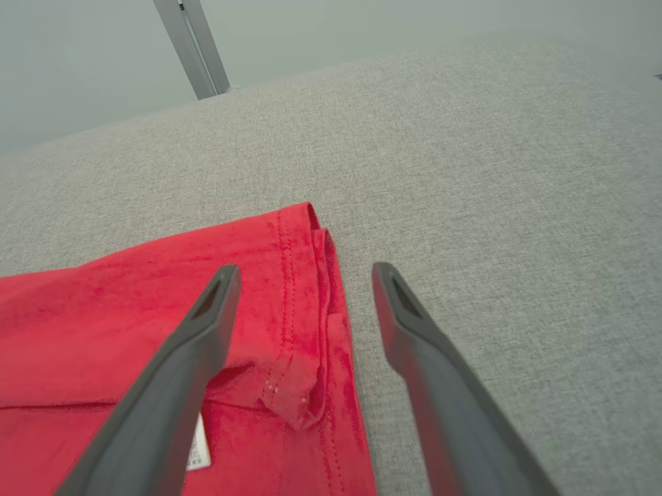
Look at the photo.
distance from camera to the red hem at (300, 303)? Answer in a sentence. The depth of the red hem at (300, 303) is 6.1 inches.
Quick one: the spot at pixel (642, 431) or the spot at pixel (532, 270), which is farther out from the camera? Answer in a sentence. Between the spot at pixel (642, 431) and the spot at pixel (532, 270), the one that lies farther from the camera is the spot at pixel (532, 270).
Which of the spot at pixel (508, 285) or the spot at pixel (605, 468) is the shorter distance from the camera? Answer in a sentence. Comparing the spot at pixel (508, 285) and the spot at pixel (605, 468), the smaller distance from the camera belongs to the spot at pixel (605, 468).
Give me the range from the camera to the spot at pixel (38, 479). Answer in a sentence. The estimated depth of the spot at pixel (38, 479) from the camera is 5.0 inches.
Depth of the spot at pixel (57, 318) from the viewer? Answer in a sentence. In camera coordinates, the spot at pixel (57, 318) has a depth of 6.5 inches.
